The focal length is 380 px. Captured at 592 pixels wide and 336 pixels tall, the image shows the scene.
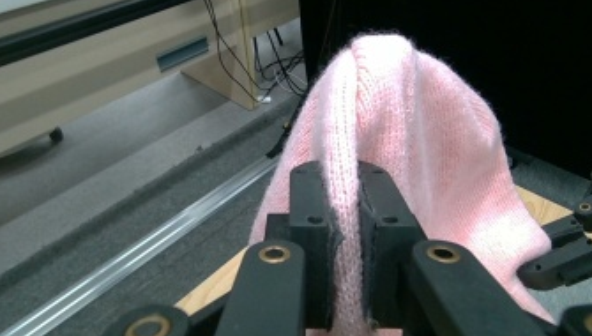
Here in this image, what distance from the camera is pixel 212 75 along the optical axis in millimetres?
1802

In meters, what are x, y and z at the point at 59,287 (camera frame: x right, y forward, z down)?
(-0.699, 1.123, 0.352)

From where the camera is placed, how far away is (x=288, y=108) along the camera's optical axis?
174.0 cm

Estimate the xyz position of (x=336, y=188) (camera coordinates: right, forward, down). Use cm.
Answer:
(1.0, 9.4, 0.5)

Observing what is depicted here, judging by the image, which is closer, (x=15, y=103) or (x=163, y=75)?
(x=15, y=103)

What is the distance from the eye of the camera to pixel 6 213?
1.33m

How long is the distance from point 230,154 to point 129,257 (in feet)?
1.76

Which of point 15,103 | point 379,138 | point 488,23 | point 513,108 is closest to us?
point 379,138

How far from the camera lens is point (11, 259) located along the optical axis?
1.20 meters

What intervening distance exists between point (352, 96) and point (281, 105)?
1.68 metres

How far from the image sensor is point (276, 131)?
1.63 m

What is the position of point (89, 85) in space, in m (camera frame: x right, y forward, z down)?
(-0.641, 1.188, -0.255)

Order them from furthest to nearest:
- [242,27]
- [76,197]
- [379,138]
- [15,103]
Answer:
1. [242,27]
2. [76,197]
3. [15,103]
4. [379,138]

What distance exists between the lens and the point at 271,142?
1578mm

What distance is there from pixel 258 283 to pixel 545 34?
51.27 inches

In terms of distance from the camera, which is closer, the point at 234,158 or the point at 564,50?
the point at 564,50

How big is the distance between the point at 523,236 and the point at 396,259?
149 millimetres

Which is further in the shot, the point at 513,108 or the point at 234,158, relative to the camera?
the point at 234,158

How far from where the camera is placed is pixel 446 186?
163mm

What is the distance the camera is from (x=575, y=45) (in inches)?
41.14

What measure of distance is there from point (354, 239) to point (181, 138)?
1601 mm

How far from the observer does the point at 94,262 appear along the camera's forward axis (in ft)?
3.87

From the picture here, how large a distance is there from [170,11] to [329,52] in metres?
0.57
